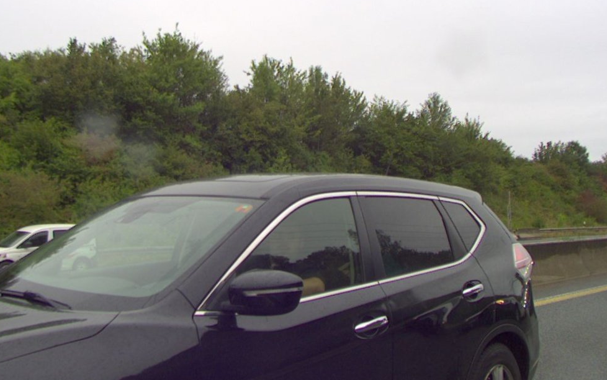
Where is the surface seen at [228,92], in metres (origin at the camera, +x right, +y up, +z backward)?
(-6.06, 7.52, -49.29)

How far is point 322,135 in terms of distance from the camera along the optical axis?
51790 millimetres

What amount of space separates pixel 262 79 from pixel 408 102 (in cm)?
1646

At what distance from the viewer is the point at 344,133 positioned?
53.3m

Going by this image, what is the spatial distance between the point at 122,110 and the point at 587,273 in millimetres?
27629

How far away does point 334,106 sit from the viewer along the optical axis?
5419 cm

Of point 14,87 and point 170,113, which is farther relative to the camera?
point 170,113

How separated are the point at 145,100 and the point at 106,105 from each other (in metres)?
2.53

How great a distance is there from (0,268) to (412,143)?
54.7 metres

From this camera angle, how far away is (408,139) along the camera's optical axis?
5557 cm

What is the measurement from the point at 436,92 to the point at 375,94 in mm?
5815

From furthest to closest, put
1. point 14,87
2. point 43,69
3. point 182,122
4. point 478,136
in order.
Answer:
1. point 478,136
2. point 182,122
3. point 43,69
4. point 14,87

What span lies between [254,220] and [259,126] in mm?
41875

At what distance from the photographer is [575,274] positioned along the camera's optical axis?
14.3 m

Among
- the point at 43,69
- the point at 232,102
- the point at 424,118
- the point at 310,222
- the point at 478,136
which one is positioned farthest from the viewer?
the point at 478,136

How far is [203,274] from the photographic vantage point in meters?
3.93

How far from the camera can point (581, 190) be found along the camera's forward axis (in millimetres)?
82593

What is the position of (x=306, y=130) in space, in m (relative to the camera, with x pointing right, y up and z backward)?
(0.16, 4.93, -53.44)

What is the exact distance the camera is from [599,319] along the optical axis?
345 inches

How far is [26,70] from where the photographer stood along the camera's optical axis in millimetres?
35602

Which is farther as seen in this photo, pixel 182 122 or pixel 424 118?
pixel 424 118

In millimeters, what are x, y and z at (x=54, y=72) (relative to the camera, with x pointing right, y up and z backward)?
(-14927, 6814, -35603)

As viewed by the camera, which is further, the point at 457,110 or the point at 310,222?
the point at 457,110
